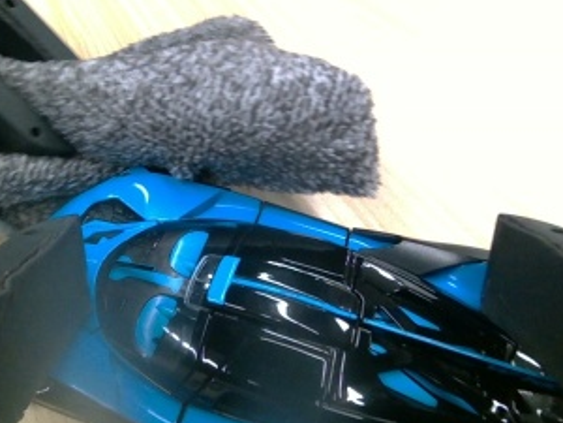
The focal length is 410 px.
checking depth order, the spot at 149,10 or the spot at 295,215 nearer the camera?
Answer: The spot at 295,215.
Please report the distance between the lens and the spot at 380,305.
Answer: 8.8 centimeters.
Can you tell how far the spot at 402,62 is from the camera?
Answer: 19.6 centimeters.
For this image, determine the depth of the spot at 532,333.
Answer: 7.5 centimeters.
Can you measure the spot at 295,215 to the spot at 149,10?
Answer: 16.6 centimeters.
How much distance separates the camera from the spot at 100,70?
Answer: 10.2 centimeters.
